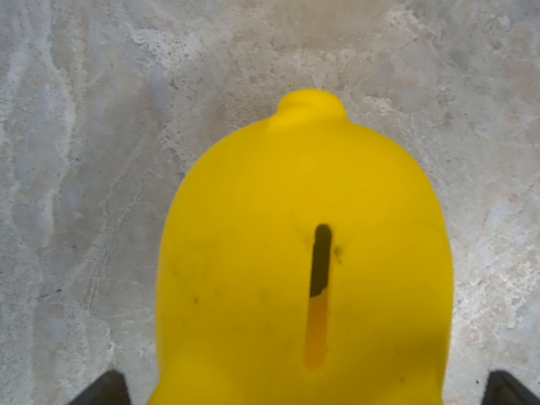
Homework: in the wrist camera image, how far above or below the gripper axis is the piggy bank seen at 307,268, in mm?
Up 29mm.
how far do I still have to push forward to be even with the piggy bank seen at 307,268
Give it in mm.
Roughly 8mm.
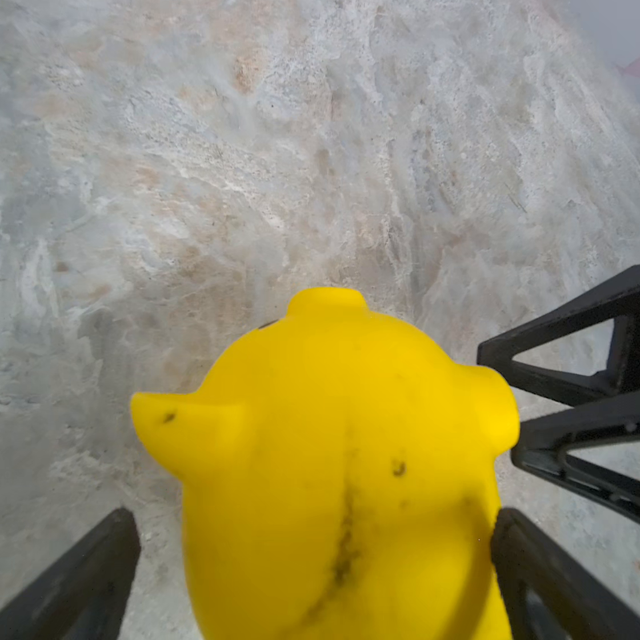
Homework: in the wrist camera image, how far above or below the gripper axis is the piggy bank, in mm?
Up 21mm.
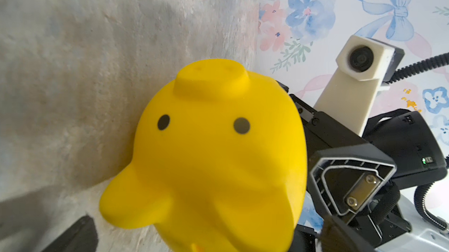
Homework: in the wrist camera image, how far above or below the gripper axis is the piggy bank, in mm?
Up 18mm.
